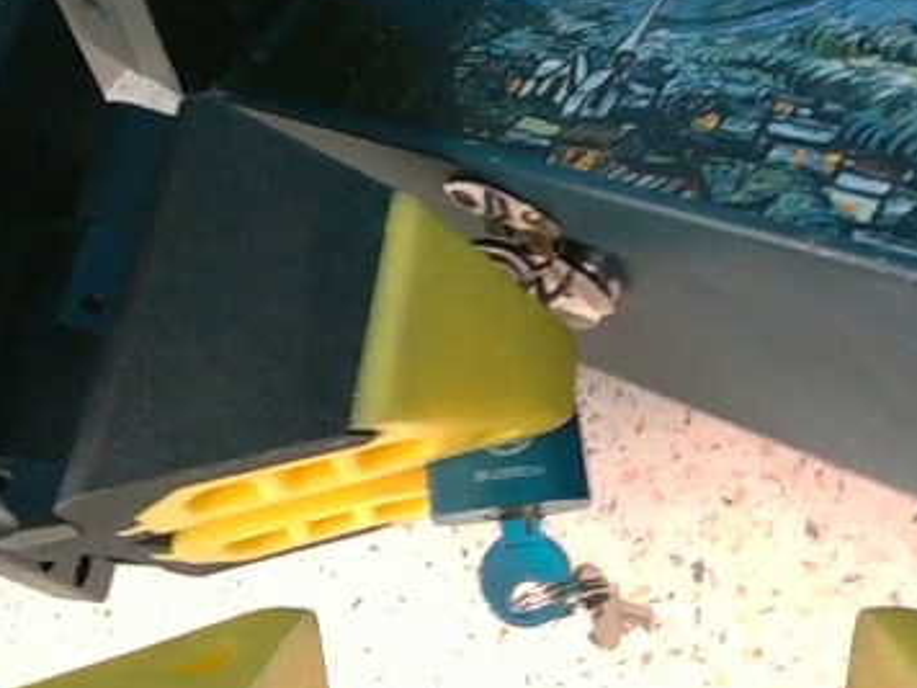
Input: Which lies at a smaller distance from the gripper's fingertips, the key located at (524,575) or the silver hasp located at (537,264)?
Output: The key
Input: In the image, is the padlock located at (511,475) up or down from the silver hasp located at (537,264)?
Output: Down
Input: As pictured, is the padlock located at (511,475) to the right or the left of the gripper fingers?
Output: Left
